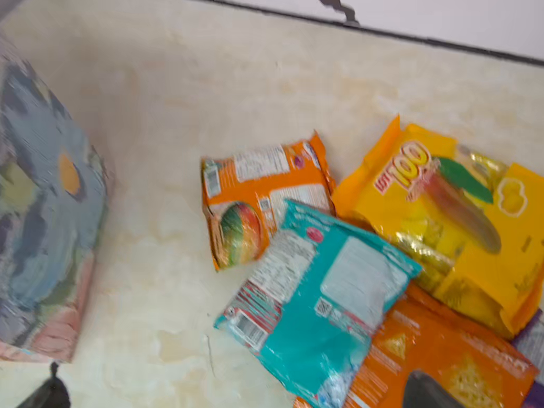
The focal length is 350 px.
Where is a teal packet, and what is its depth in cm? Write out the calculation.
Location: (317, 296)
Endpoints: (275, 376), (363, 230)
Apparent size = √((363 - 275)² + (376 - 230)²) = 170 px
True size ≈ 14.5 cm
Distance = focal length × true size / apparent size = 350 × 14.5 / 170 = 29.9 cm
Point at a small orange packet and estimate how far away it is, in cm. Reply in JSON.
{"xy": [257, 198], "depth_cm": 38.0}
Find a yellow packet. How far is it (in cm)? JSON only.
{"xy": [454, 220], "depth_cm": 31.5}
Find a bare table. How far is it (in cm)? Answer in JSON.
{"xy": [171, 231], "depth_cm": 40.5}
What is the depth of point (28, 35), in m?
0.614
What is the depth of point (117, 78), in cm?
53.9
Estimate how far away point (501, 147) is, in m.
0.417
